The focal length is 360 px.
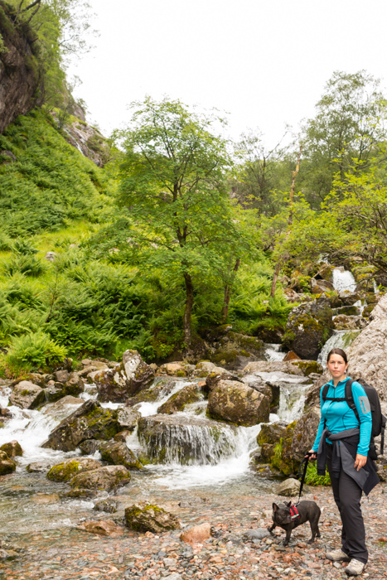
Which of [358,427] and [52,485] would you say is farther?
[52,485]

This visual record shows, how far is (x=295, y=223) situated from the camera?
445 inches

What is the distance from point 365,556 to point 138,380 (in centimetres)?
898

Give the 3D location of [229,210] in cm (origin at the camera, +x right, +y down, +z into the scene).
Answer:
(141, -313, 1429)

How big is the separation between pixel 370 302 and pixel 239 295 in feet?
21.5

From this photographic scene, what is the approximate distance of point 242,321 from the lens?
17.4 metres

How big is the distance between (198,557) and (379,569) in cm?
168

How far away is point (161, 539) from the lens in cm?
418

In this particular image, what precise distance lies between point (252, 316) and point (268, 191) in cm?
1690

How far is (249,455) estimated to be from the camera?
7980 mm

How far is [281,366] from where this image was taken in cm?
1255

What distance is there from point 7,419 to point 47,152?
27.1m

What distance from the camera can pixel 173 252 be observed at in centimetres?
1303

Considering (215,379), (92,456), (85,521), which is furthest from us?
(215,379)

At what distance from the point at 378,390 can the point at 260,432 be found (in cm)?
288

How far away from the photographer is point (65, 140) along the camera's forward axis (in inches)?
1380

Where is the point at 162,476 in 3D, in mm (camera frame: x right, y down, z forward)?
(-623, 3683, 7148)

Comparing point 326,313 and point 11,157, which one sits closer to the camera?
point 326,313

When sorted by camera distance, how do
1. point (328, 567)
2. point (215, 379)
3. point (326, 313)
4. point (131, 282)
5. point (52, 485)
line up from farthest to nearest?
point (131, 282), point (326, 313), point (215, 379), point (52, 485), point (328, 567)

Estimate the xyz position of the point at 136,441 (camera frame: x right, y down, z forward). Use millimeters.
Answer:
(-1335, 3531, 8430)

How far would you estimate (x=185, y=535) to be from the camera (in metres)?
4.14

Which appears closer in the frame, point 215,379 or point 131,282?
point 215,379

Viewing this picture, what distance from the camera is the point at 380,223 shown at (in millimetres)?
10047
